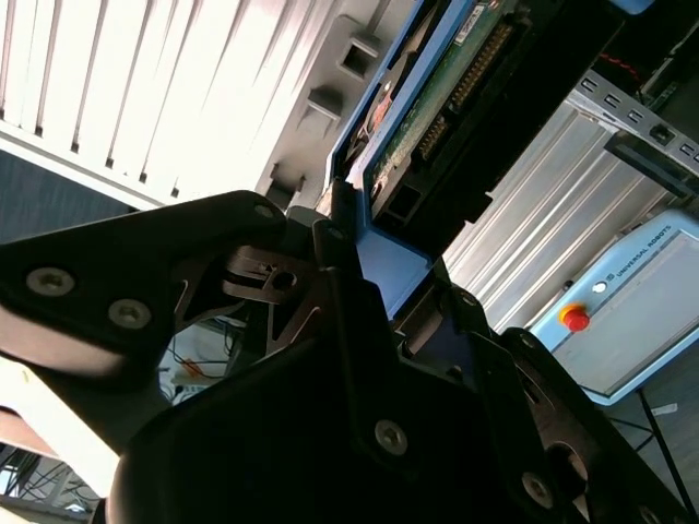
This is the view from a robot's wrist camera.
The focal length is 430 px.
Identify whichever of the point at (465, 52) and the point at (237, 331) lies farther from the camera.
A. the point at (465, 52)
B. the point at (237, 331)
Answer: B
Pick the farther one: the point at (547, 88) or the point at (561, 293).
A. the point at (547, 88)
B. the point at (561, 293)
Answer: B
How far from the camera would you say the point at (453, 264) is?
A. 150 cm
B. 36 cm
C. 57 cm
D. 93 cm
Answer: C
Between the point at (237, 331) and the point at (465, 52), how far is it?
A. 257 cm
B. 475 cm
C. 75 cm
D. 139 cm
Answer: D
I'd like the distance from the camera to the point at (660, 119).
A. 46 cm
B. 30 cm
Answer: B
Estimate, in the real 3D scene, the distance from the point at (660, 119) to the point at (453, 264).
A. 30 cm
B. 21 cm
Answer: A
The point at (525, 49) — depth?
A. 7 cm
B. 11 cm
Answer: B
